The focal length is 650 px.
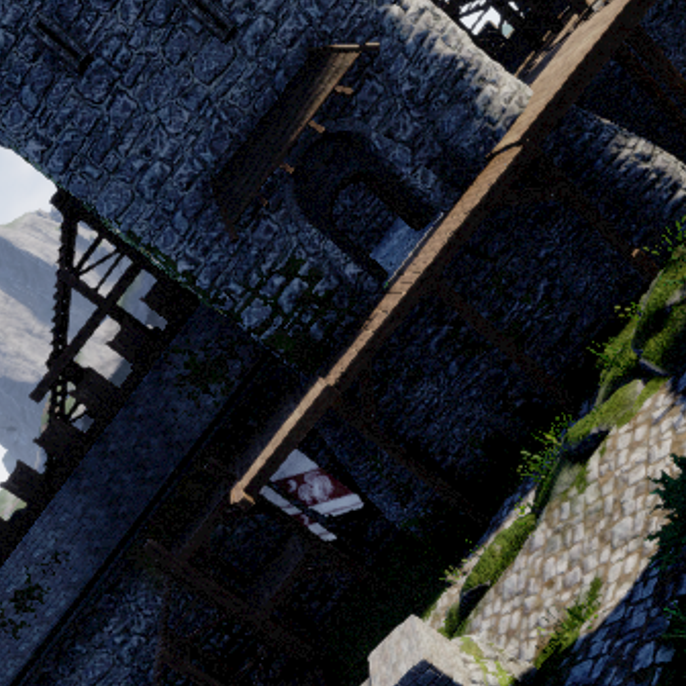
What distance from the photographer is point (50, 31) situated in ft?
60.1

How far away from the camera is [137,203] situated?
62.3 ft

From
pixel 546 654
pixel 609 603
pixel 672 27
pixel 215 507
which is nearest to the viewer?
pixel 609 603

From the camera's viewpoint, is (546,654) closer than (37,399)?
Yes

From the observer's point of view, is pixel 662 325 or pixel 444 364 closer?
pixel 662 325

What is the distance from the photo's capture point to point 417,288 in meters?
17.5

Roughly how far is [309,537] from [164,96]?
513 inches

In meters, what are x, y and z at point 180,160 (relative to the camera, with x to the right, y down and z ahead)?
(-4.58, -4.88, 19.11)

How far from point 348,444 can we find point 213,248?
272 inches

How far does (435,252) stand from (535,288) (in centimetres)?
422

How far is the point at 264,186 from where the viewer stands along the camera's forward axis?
64.1 feet

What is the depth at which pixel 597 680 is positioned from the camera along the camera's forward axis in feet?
25.2

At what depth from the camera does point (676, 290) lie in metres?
12.8

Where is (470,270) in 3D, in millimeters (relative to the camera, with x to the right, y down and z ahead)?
(3677, -1923, 20154)

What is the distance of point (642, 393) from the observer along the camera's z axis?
491 inches

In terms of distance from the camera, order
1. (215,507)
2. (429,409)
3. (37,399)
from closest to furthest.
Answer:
(215,507) < (429,409) < (37,399)

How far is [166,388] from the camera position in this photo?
21.2 meters

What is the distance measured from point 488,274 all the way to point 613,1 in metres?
7.55

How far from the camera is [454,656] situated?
348 inches

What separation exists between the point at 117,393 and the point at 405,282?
34.2 feet

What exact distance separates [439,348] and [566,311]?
12.6ft

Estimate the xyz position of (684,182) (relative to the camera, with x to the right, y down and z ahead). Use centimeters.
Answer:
(943, -419, 1995)

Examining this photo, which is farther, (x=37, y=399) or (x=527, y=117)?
(x=37, y=399)
